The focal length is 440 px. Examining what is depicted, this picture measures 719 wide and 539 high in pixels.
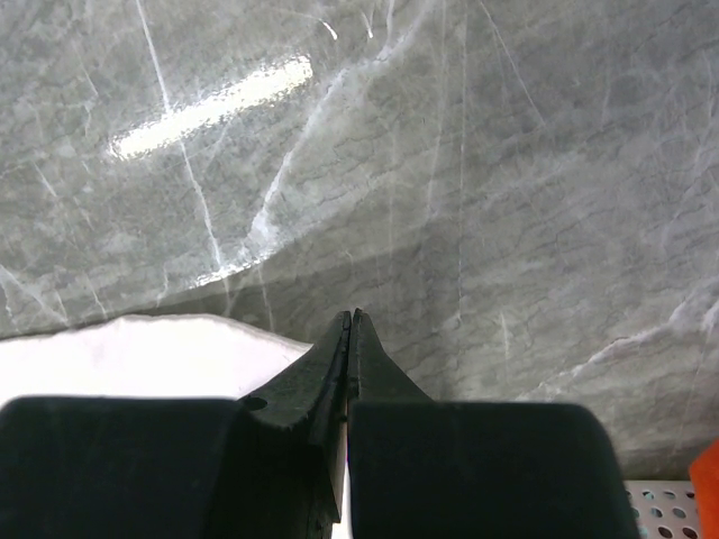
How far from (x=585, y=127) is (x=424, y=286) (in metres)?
0.10

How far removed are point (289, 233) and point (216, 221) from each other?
0.04 meters

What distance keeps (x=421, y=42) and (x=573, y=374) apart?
0.18m

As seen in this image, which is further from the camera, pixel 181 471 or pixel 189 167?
pixel 189 167

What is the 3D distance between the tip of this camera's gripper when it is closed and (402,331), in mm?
86

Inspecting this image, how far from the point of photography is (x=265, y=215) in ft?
0.68

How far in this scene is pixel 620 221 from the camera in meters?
0.19

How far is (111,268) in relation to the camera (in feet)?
0.76

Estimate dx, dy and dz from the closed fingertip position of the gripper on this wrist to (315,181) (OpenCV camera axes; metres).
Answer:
(-0.019, -0.057, 0.048)

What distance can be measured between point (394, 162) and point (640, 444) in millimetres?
215

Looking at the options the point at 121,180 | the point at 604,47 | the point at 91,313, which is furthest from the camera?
the point at 91,313

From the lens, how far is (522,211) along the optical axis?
193 mm

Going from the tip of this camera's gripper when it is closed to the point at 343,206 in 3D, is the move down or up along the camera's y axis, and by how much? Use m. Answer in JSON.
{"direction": "up", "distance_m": 0.046}

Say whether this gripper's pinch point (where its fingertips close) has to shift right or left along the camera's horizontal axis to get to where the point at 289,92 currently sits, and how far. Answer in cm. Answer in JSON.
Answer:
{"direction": "left", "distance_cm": 2.7}

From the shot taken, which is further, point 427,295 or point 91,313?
point 91,313

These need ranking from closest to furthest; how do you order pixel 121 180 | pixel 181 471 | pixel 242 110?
1. pixel 181 471
2. pixel 242 110
3. pixel 121 180

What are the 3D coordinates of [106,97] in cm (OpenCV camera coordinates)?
(-11.3, -7.3, 18.8)

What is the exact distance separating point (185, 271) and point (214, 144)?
0.07m

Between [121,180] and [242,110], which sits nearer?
[242,110]

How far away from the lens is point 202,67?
0.18 m

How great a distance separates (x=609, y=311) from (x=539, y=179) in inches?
3.08

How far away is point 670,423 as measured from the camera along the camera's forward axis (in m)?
0.24

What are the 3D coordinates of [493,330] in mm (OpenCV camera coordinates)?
(64, 32, 224)

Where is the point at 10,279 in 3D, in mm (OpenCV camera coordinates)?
(-198, 7, 242)

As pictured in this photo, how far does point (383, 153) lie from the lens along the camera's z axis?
0.616 ft

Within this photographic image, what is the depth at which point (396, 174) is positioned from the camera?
19.1 cm

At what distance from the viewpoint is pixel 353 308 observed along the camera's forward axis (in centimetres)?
22.7
